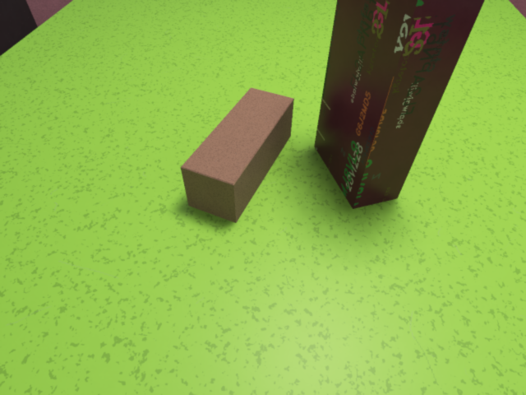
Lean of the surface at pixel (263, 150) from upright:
1 degree
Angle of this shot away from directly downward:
42 degrees
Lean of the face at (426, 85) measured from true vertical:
0 degrees
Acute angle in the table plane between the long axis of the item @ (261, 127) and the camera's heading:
23 degrees
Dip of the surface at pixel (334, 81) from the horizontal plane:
90 degrees
